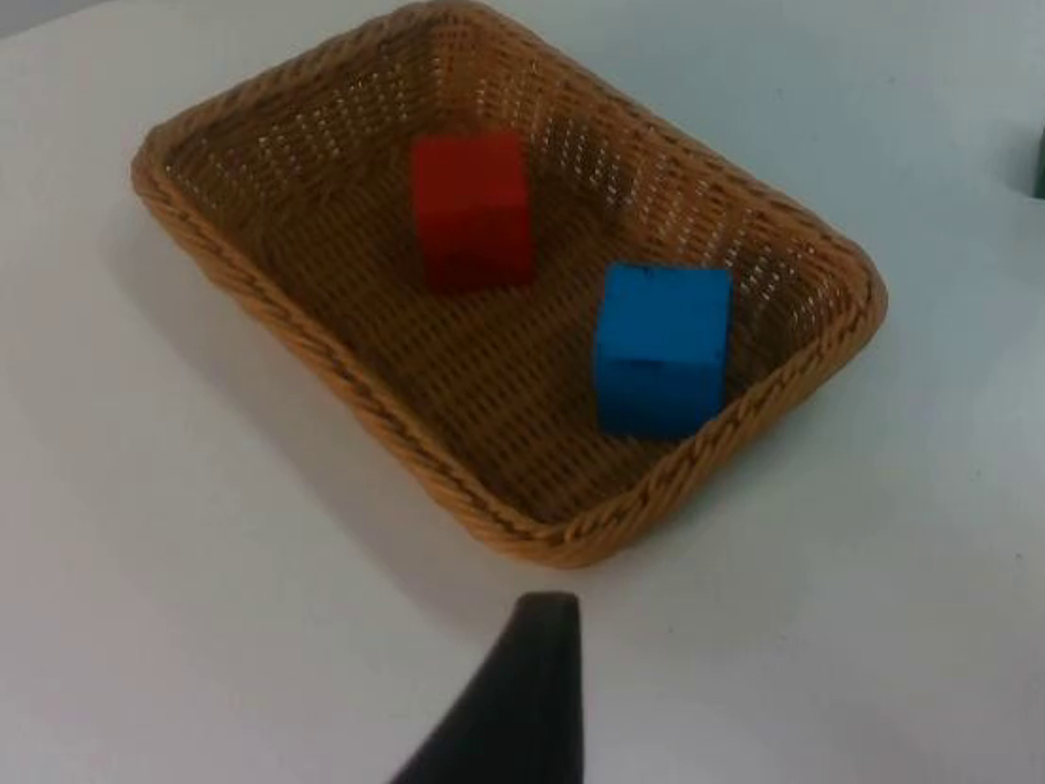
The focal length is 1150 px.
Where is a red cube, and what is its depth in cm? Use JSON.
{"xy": [467, 178], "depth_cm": 49.6}
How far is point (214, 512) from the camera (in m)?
0.461
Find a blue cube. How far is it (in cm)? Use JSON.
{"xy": [662, 329], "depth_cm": 44.0}
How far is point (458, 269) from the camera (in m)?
0.510
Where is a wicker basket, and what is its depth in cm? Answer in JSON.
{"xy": [274, 180], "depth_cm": 54.7}
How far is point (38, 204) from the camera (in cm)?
57.8
